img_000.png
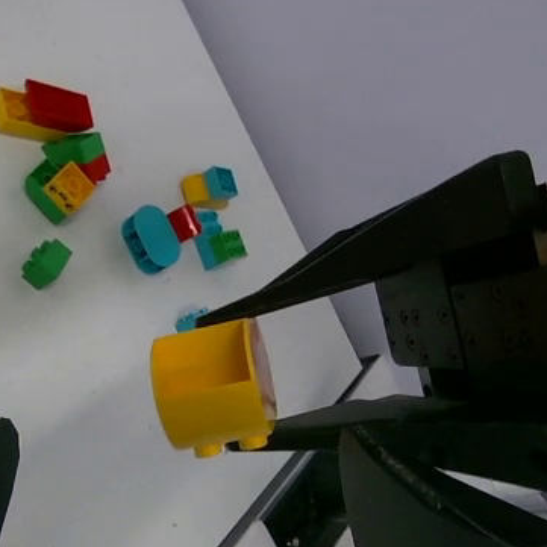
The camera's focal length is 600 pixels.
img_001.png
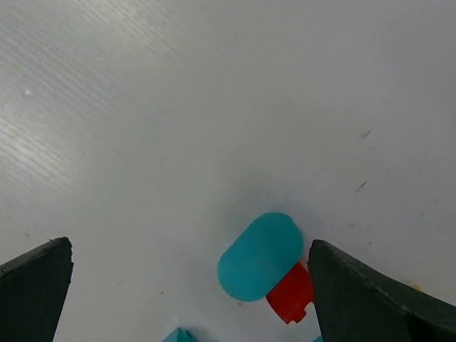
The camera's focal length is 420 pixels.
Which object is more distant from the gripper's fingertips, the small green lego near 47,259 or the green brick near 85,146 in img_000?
the green brick
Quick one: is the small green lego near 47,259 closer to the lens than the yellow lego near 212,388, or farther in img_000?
farther
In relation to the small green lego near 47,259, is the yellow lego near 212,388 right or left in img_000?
right
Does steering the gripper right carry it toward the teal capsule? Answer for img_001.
yes
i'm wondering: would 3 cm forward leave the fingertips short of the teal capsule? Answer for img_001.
yes
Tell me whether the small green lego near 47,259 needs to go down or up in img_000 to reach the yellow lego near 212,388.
down
